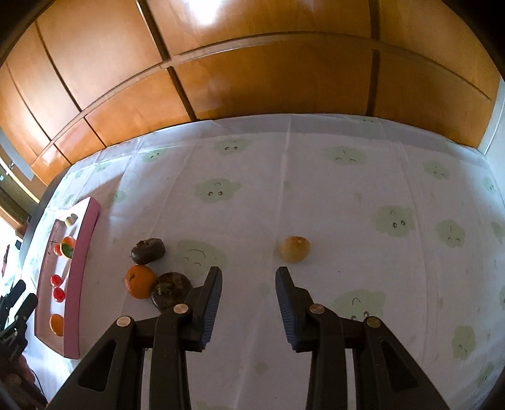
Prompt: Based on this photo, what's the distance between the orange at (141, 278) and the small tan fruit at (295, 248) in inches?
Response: 6 inches

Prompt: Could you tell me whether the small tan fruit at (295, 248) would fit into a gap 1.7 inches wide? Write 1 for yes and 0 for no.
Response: 1

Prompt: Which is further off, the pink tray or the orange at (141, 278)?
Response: The pink tray

